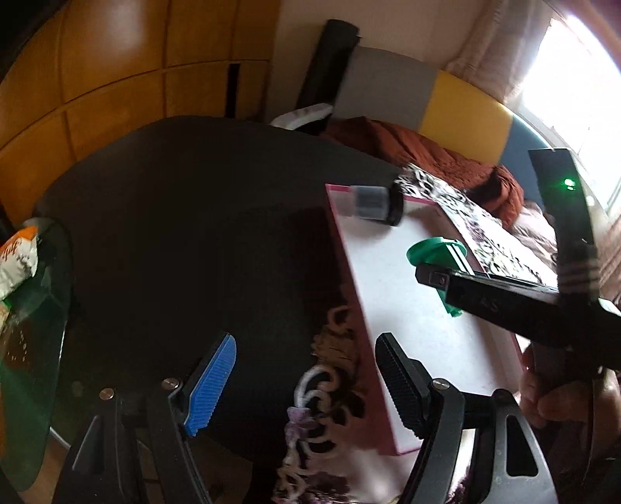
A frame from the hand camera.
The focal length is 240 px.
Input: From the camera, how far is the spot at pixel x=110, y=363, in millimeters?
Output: Around 146 millimeters.
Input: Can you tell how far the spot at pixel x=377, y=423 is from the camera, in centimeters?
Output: Around 14.2 centimeters.
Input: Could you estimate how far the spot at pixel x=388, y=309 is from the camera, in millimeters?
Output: Around 220 millimeters.
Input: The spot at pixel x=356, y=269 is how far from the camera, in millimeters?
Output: Around 247 millimeters.
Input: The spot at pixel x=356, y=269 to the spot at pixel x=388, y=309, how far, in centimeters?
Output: Around 5.5 centimeters.
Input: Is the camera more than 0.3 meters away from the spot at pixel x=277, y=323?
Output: No.
